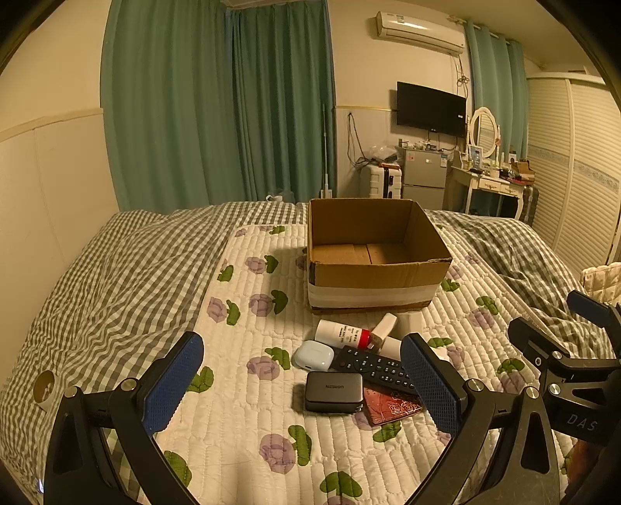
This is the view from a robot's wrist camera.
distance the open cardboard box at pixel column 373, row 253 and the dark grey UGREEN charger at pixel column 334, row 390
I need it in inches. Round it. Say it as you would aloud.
Twelve inches.
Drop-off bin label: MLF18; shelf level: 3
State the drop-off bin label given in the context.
The drop-off bin label is MLF18.
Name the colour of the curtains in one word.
Green
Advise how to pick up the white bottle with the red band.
Grip gently around its middle
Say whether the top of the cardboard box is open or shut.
The top of the cardboard box is open.
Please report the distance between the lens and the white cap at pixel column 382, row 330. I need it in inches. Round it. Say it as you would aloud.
Twelve inches.
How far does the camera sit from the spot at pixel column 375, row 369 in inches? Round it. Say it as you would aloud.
Eleven inches.
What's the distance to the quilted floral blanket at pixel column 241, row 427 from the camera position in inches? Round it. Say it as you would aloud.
Eight inches.
